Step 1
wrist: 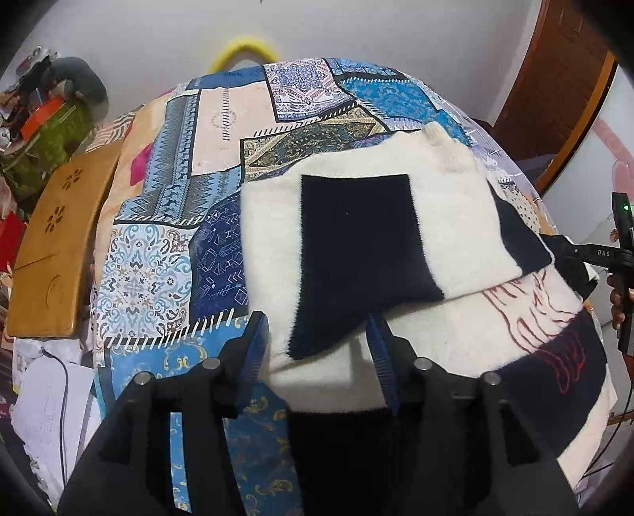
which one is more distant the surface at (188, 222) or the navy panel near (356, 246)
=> the surface at (188, 222)
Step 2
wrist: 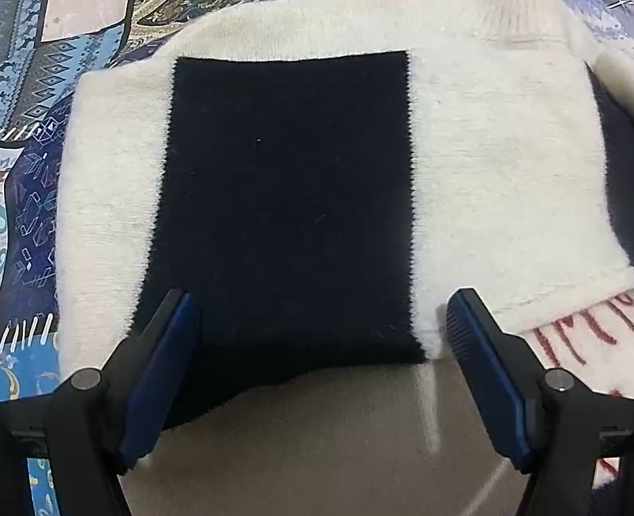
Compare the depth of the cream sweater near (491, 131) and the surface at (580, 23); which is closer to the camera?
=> the cream sweater near (491, 131)
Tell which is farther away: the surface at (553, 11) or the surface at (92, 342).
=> the surface at (553, 11)
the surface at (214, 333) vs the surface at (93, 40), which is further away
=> the surface at (93, 40)
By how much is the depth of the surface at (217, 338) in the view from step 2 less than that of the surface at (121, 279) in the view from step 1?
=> 7.2 centimeters
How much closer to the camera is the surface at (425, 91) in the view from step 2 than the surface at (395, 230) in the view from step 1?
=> 3.0 centimeters
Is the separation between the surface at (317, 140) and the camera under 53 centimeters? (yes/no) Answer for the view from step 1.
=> yes
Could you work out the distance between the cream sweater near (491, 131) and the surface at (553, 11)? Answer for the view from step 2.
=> approximately 10.1 centimeters
